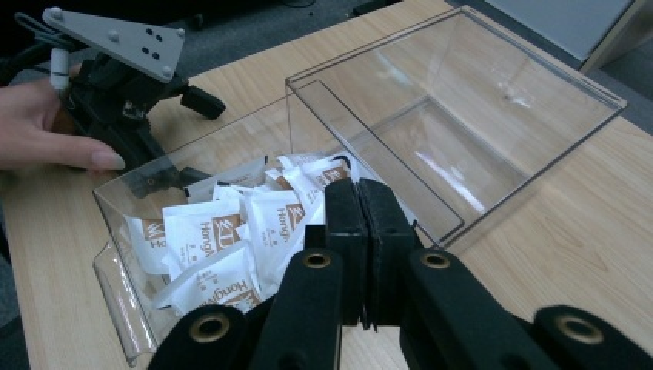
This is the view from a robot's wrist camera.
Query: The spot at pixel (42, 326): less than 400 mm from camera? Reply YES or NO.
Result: YES.
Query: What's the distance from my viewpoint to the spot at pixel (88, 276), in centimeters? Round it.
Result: 27 cm.
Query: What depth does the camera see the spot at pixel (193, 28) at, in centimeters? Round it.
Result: 144 cm.
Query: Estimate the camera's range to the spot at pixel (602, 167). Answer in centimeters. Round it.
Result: 34 cm.
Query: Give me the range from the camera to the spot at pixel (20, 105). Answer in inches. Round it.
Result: 9 in.
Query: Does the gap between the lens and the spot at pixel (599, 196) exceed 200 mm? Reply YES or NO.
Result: YES.
